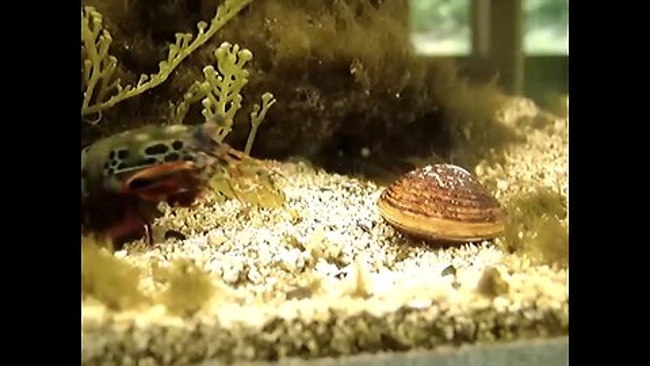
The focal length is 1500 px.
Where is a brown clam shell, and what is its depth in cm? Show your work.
Location: (442, 205)
Edge pixels: (381, 195), (504, 216)
Span in pixels = √((504 − 381)² + (216 − 195)²) = 125 px
Actual span ≈ 4.3 cm
Distance from the camera = focal length × actual span / span in pixels = 1500 × 4.3 / 125 = 51.6 cm
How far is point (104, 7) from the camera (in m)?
0.495
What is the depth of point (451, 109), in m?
0.520
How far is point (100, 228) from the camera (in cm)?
49.1
